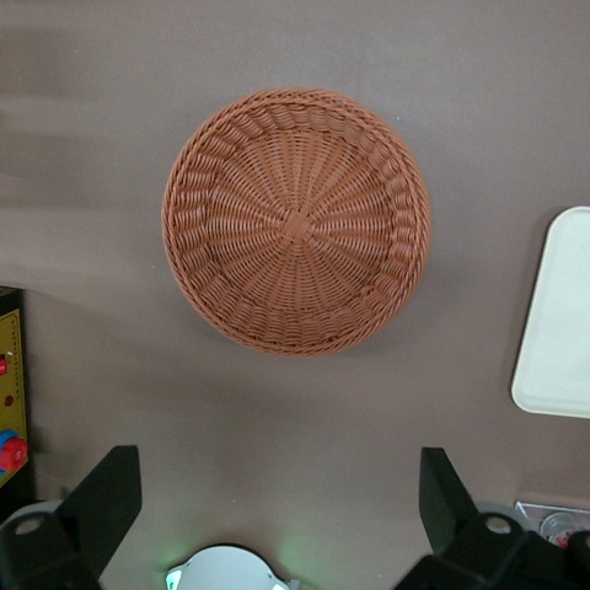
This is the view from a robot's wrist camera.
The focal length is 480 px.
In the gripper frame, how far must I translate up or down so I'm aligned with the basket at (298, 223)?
7.7 centimeters up.
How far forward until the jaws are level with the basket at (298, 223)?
~41.0 centimeters.
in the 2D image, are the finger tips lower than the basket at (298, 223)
Yes.
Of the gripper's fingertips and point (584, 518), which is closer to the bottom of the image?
Point (584, 518).
